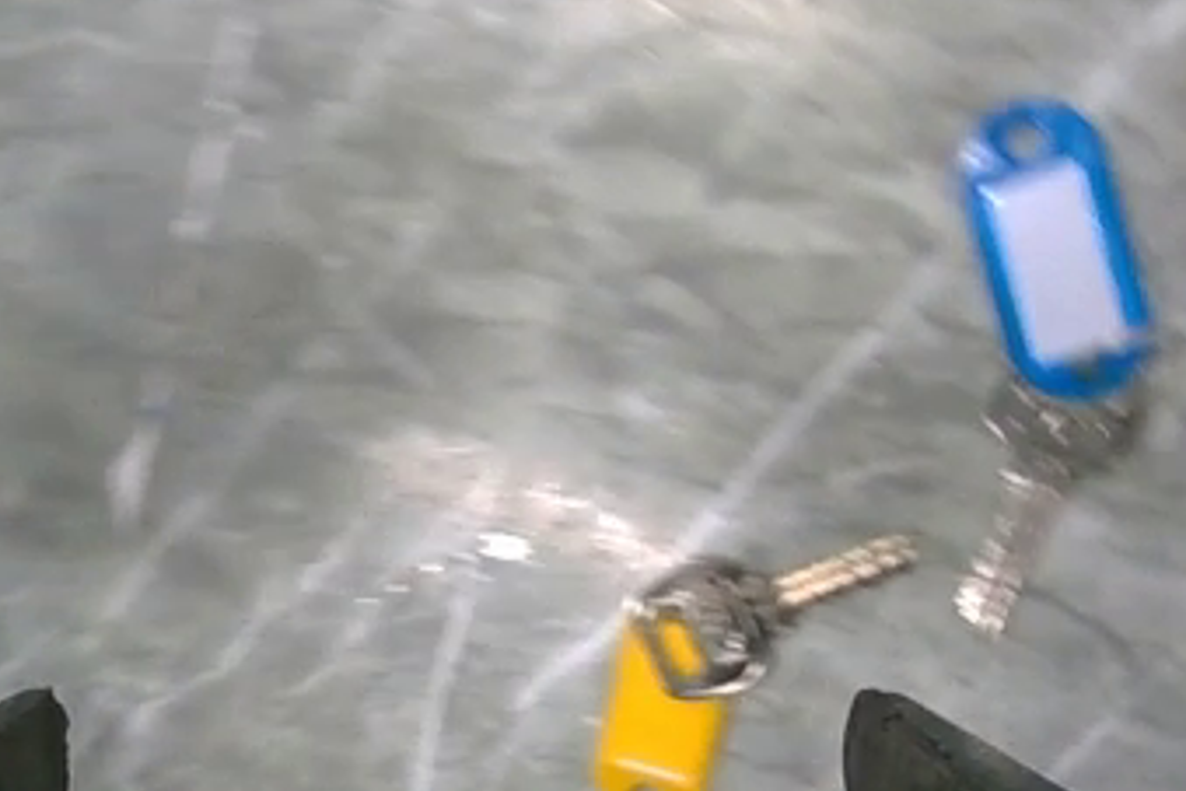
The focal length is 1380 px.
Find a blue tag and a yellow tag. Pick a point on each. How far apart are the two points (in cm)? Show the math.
Blue tag: pixel (1047, 215), depth ≈ 22.2 cm
Yellow tag: pixel (659, 740), depth ≈ 26.5 cm
Offset across the image ≈ 10.8 cm
Depth offset = 26.5 - 22.2 = 4.3 cm
Straight-line distance = √(offset across the image² + depth offset²) = √(10.8² + 4.3²) = 11.6 cm
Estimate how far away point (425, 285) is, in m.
0.266
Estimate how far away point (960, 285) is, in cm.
23.2
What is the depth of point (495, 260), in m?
0.260
